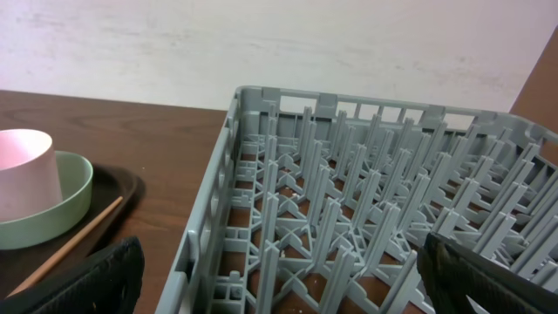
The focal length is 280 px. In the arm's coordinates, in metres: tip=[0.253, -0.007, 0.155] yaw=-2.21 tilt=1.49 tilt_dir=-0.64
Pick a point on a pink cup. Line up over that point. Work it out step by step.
Pink cup: pixel (30, 182)
Where the gripper would land: below the image
Gap right in the image: about -0.214 m
Gap up in the image: about 0.137 m
Image right, in the arm's axes = (cos(yaw), sin(yaw)) = (cos(-2.21), sin(-2.21)) = (-0.597, -0.803)
Image up, in the arm's axes = (-sin(yaw), cos(yaw)) = (0.803, -0.597)
Move = gap right * image right + gap up * image up = -0.214 * (-0.597, -0.803) + 0.137 * (0.803, -0.597) = (0.238, 0.090) m
New position = tip + move = (0.253, -0.007) + (0.238, 0.090) = (0.491, 0.083) m
Distance to move = sqrt(0.238^2 + 0.090^2) = 0.254 m
Lined up to begin with (within 0.02 m)? 0.254 >= 0.02, so no
